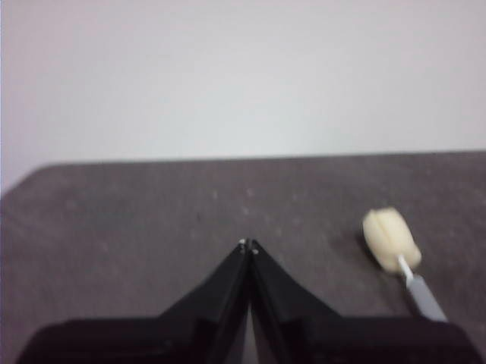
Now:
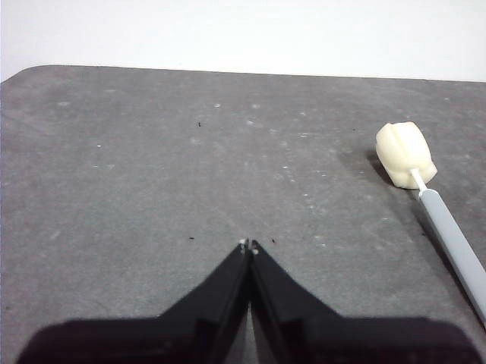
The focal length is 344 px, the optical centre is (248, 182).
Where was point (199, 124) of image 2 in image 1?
[198, 217]
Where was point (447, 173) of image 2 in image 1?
[434, 254]
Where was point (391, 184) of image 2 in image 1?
[382, 271]
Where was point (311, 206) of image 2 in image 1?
hidden
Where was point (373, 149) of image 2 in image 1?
[362, 234]
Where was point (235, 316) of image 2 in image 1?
on the gripper
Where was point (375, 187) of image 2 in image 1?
[366, 274]
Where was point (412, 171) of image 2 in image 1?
[398, 257]
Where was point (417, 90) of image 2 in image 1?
[400, 166]
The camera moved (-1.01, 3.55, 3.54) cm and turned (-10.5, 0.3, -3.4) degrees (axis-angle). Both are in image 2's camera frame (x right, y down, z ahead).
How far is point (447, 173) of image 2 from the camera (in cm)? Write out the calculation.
Match in image 1: (434, 254)
Lens distortion: small
Without the rotation = (434, 254) rotated by (10.5, -0.3, 3.4) degrees = (425, 200)
Disparity in y = 200 − 173 = 27 px
Pixels from centre = 200 − 182 = 18 px
Depth = (focal length × move down − pixels from centre × move ahead) / disparity = (344 × 3.55 − 18 × 3.54) / 27 = (1221.2 − 63.72) / 27 = 1157.48 / 27 = 42.9 cm
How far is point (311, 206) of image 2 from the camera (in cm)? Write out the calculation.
Match in image 1: hidden, so can't triangulate
Depth by eye ≈ 35.6 cm
